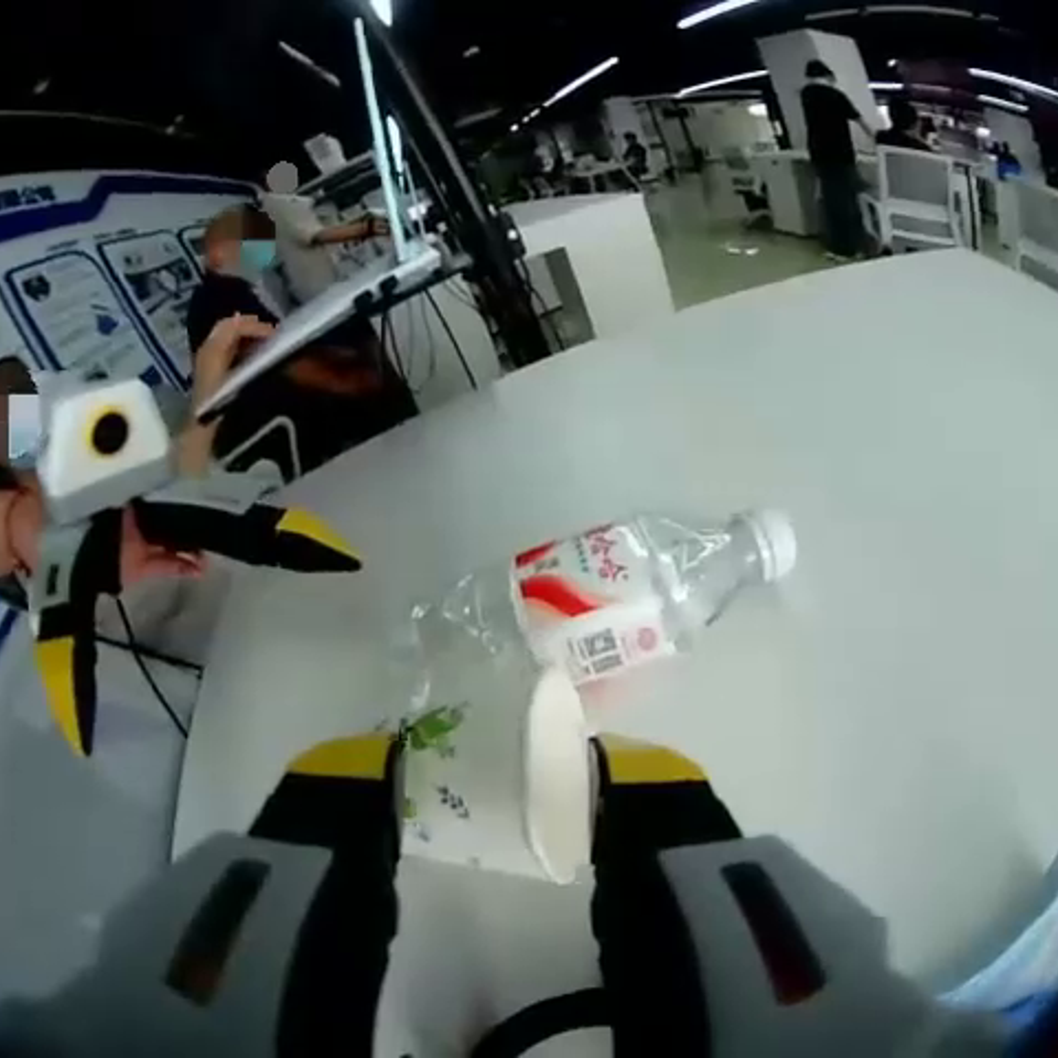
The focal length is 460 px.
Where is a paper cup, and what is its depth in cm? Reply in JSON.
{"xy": [497, 748], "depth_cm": 12.1}
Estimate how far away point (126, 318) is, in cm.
167.2
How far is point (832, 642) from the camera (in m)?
0.154
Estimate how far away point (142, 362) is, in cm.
176.6
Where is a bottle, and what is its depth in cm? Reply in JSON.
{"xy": [618, 596], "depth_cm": 15.7}
